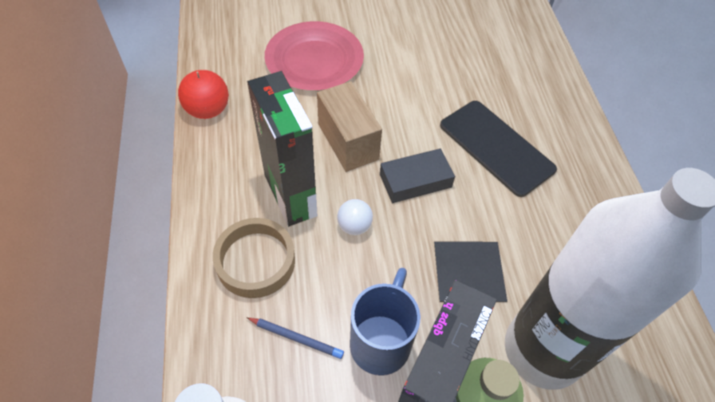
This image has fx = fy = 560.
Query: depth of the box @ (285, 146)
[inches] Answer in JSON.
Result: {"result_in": 22}
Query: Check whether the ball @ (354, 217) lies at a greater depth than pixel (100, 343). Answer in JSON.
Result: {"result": false}
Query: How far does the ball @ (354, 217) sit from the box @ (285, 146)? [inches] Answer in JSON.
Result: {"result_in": 5}
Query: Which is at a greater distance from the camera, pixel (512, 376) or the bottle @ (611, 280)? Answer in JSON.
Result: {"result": "pixel (512, 376)"}
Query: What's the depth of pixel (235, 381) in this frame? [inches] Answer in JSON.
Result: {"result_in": 23}
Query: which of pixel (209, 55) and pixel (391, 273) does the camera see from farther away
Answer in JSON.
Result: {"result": "pixel (209, 55)"}
